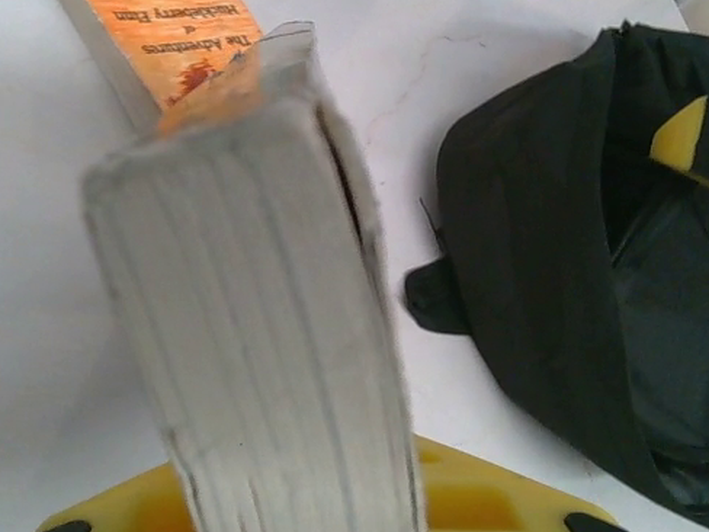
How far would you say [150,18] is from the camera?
0.311m

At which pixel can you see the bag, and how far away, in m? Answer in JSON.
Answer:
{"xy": [609, 291], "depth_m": 0.286}

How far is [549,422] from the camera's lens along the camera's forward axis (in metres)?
0.336

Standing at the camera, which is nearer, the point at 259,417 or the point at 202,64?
the point at 259,417

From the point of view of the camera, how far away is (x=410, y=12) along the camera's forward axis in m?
0.476

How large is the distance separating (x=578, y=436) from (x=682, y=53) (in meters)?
0.279

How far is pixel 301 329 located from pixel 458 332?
32.6 centimetres

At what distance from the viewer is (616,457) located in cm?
30.2

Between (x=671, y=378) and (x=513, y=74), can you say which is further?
(x=513, y=74)

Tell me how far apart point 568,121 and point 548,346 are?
125 millimetres

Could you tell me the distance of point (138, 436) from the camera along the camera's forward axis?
0.252 m

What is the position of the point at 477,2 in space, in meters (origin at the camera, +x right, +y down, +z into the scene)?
(0.115, -0.249, 0.535)

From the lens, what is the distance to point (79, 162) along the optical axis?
28.4cm

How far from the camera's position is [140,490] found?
7.1 centimetres

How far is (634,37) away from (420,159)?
6.52 inches

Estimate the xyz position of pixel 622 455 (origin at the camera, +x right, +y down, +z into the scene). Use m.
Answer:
(0.134, 0.095, 0.298)

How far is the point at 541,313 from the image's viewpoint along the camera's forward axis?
0.320 m
